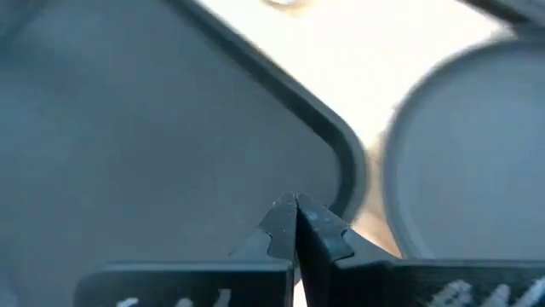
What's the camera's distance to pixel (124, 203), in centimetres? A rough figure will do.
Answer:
Somewhere near 27 centimetres.
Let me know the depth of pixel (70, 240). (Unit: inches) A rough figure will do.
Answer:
Close to 10 inches.
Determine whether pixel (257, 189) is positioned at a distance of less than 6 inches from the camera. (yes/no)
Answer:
no
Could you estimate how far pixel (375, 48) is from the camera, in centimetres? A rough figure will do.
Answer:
About 27 centimetres from the camera.
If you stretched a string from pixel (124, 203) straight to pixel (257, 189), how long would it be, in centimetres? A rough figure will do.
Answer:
About 13 centimetres, straight-line.
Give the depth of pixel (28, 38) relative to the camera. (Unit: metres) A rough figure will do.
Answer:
0.33 metres or so.
